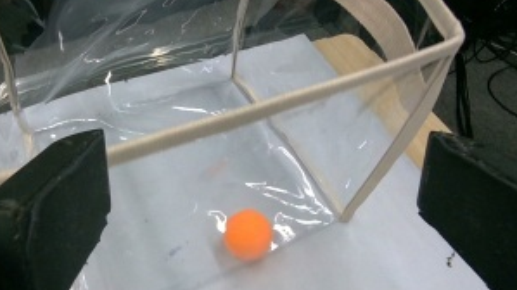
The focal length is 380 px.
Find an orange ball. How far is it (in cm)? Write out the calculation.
Position in the image: (249, 233)
Edge pixels: (225, 234), (272, 234)
Apparent size = 272 − 225 = 47 px
True size ≈ 4.0 cm
Depth = focal length × true size ÷ apparent size = 380 × 4.0 ÷ 47 = 32.3 cm
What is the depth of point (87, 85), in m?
0.391
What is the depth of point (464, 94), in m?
1.376
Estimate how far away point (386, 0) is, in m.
0.270
